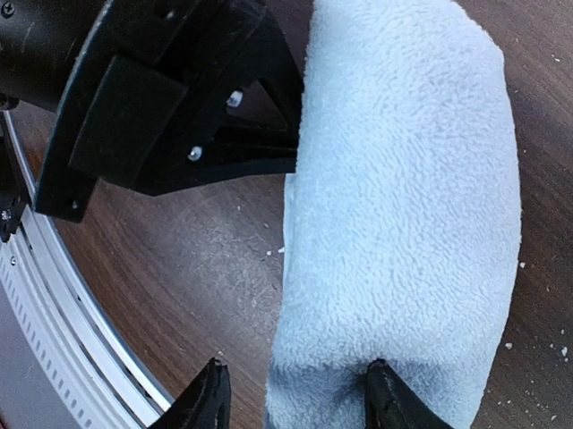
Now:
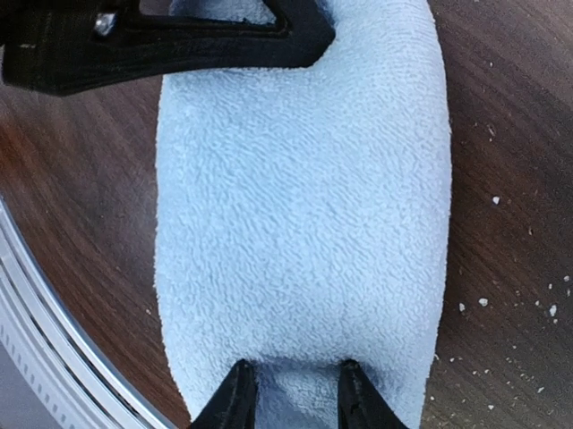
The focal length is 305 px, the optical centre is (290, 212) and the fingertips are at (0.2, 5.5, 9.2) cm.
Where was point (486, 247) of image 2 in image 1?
[513, 302]
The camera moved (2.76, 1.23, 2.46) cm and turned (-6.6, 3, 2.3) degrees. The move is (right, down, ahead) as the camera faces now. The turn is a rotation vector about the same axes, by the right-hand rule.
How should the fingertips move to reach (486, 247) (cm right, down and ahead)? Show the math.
Same point in image 1: (513, 302)
Lens distortion: too large to triangulate
Depth by eye: about 10.3 cm
Right of the camera: about 7.8 cm
Down from the camera: about 1.4 cm
Offset = (right, down, depth) - fingertips = (7.8, 1.4, 10.3) - (0.2, 5.5, 9.2) = (7.6, -4.1, 1.1) cm
Between the fingers? no
